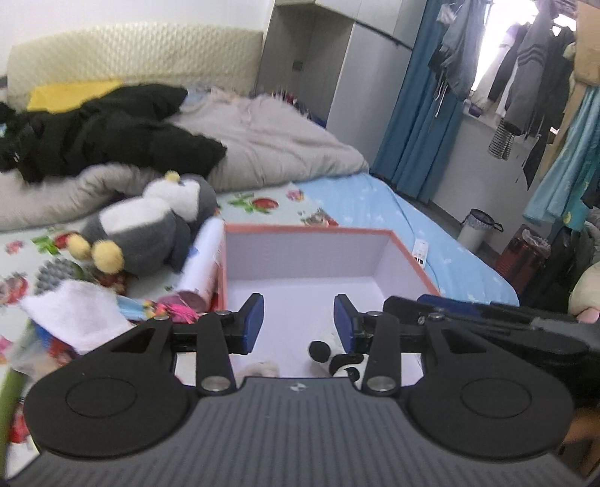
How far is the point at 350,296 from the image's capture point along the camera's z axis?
51.4cm

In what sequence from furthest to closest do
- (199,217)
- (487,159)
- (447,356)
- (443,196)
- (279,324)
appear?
1. (443,196)
2. (487,159)
3. (199,217)
4. (279,324)
5. (447,356)

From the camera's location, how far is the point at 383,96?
2.065 meters

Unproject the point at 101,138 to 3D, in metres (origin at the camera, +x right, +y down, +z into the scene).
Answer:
(-0.466, -0.229, 0.511)

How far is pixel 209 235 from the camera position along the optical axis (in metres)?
0.499

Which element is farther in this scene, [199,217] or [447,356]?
[199,217]

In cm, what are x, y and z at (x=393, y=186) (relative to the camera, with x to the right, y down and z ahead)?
(87.3, -45.7, 247.1)

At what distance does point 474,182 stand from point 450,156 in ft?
0.998

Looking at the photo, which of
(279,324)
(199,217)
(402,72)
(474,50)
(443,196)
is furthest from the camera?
(443,196)

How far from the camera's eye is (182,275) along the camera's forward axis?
16.33 inches

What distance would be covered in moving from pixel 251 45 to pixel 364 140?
1.230 meters

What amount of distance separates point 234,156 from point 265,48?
1.560 m

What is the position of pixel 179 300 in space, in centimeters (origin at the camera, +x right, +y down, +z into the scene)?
(-18.0, 9.8, 38.8)

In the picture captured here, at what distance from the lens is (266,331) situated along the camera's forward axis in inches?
16.41

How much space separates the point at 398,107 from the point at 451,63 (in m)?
1.153

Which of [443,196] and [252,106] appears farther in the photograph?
[443,196]

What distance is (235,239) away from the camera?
17.12 inches

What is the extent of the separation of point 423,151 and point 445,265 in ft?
5.809

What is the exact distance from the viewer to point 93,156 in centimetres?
51.7

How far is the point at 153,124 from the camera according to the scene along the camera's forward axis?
56.2cm

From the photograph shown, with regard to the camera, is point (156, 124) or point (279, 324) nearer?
point (279, 324)

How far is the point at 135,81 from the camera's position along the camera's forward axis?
4.495 ft

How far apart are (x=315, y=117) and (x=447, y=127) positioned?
107.2 centimetres
